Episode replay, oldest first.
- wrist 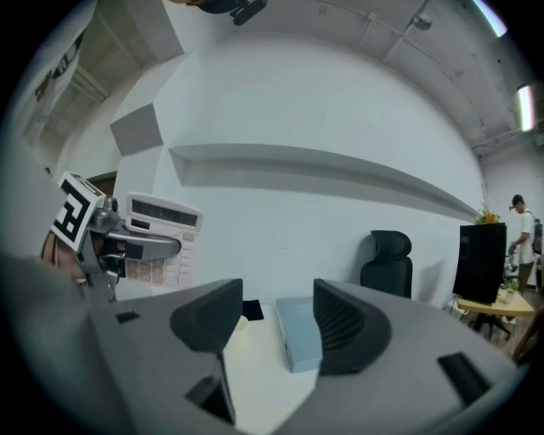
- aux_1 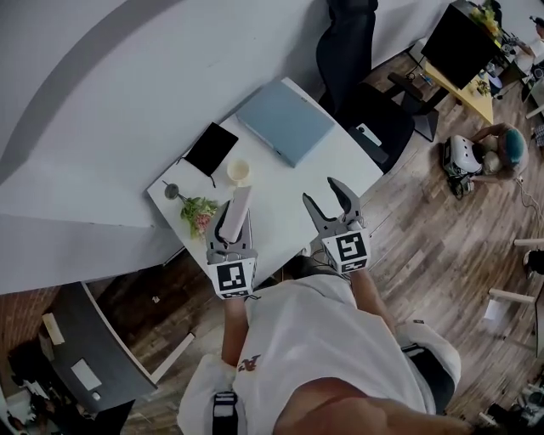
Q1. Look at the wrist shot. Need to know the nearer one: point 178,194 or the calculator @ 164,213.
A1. the calculator @ 164,213

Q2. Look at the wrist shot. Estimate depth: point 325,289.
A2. 0.076 m

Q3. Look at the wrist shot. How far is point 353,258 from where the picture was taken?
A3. 0.656 m

